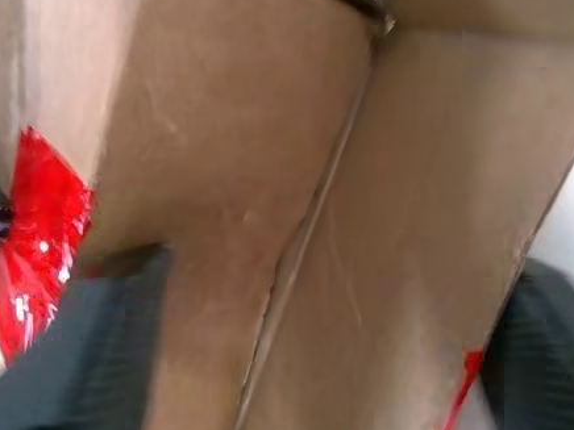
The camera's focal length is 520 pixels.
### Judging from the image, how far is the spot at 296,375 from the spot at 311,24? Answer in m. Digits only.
0.075

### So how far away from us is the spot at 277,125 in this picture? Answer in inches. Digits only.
4.0

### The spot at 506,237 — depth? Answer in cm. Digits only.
7.3

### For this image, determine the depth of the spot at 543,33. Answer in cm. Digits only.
7.1

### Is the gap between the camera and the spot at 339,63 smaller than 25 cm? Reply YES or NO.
YES

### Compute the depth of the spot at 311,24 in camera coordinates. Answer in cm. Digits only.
9.4

